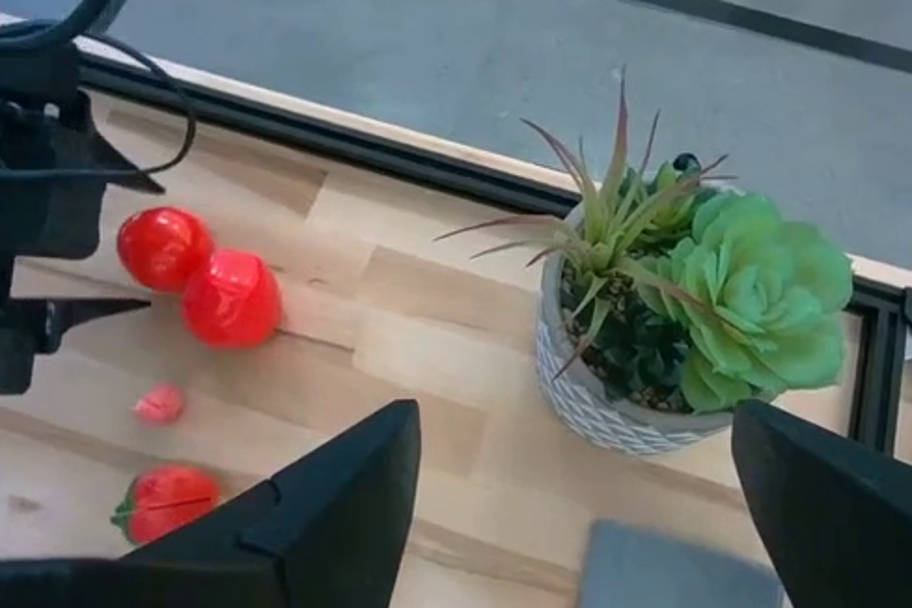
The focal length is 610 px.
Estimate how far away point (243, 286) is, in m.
0.36
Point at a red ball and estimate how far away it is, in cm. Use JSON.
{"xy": [230, 295], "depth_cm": 35.5}
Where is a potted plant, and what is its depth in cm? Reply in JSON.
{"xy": [698, 288], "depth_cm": 25.2}
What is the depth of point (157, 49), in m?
1.47
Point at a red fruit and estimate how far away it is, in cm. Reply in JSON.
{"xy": [163, 239], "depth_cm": 36.6}
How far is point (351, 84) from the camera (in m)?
1.45
